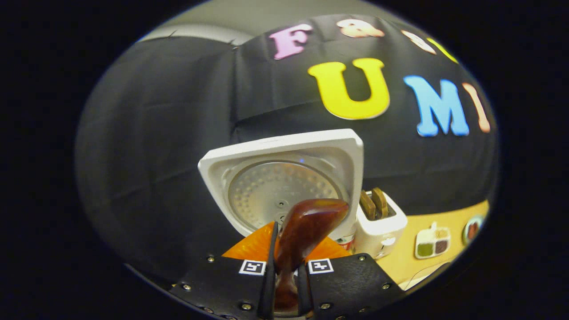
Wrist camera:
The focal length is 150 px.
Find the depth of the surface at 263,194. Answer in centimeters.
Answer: 19.9
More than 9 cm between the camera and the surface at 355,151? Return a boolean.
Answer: True
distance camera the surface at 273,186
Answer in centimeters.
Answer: 19.1
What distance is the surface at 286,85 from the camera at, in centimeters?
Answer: 58.3
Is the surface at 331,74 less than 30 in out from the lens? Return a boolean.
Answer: True
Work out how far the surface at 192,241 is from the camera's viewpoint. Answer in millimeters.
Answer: 636
